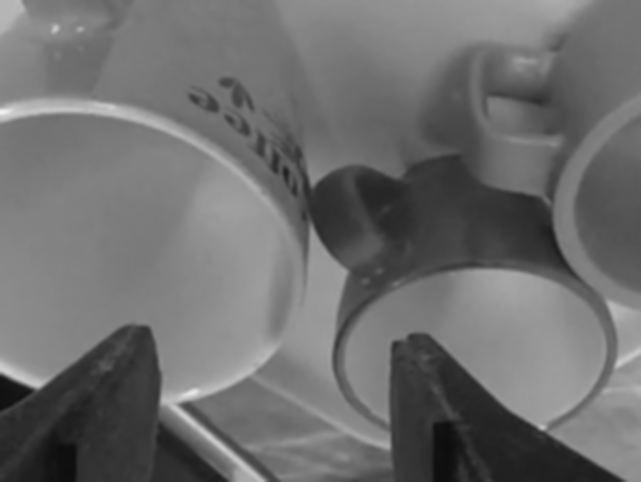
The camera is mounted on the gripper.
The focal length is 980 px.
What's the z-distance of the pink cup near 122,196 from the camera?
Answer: About 19.1cm.
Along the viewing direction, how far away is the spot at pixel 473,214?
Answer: About 21.6cm.
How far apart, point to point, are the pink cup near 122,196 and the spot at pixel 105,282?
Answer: About 1.7cm.
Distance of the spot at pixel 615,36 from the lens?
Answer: About 19.9cm.
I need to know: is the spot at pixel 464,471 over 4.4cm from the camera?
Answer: Yes.
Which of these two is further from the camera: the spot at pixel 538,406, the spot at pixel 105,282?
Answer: The spot at pixel 538,406.
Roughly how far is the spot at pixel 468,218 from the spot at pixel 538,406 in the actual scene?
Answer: About 5.4cm.
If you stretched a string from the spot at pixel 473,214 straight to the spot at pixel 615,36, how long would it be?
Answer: About 4.8cm.
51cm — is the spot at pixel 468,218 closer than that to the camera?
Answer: Yes.
